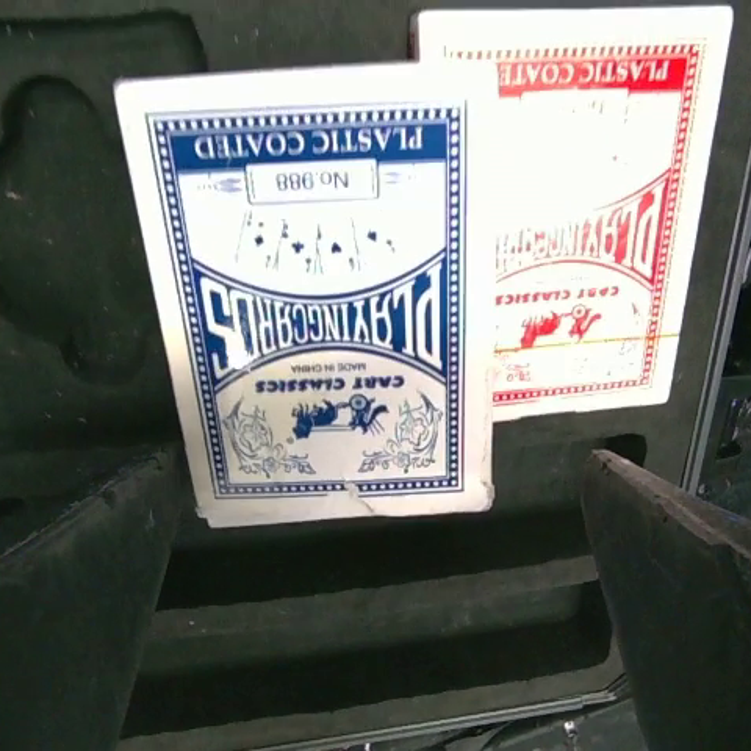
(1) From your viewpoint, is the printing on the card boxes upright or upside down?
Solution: The printing on the card boxes appears upside down.
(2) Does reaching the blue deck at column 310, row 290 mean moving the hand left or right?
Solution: left
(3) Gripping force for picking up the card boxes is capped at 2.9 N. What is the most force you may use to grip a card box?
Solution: 2.9 N
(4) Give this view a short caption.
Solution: A blue playing card box overlaps a red one on a dark surface beneath a gripper.
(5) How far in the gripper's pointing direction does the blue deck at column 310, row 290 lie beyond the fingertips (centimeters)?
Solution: 1.4 centimeters
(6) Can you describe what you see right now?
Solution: Two boxes of playing cards, one blue and white and one red and white, lie on a dark molded surface with recesses, with two dark gripper fingers reaching in from the lower sides.
